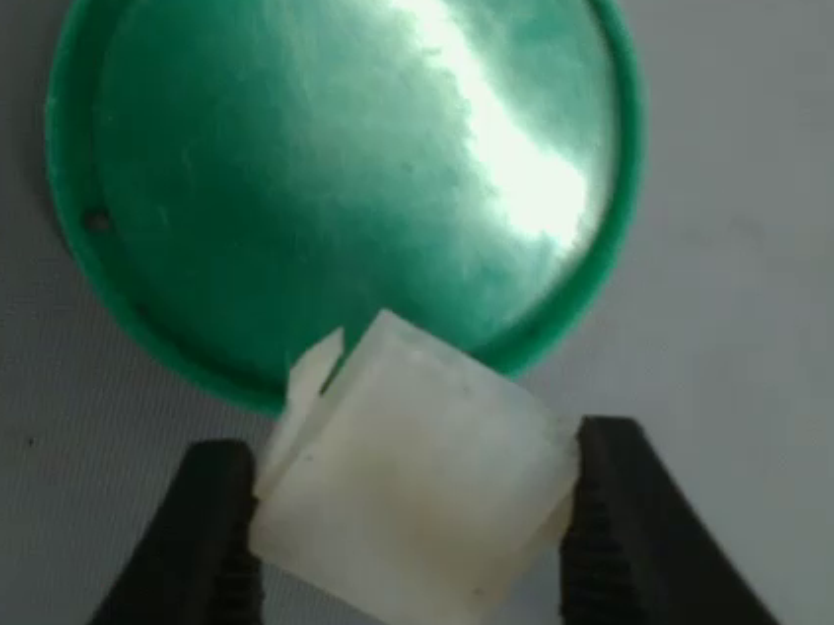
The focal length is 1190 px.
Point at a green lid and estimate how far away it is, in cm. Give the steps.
Position in the image: (342, 99)
Opposite edges: (48, 160), (632, 65)
Apparent span = √((632 − 48)² + (160 − 65)²) = 592 px
Actual span ≈ 8.8 cm
Depth = focal length × actual span / apparent span = 1190 × 8.8 / 592 = 17.7 cm
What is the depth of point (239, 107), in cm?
17.9
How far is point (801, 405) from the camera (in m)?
0.198
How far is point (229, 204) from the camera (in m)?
0.182
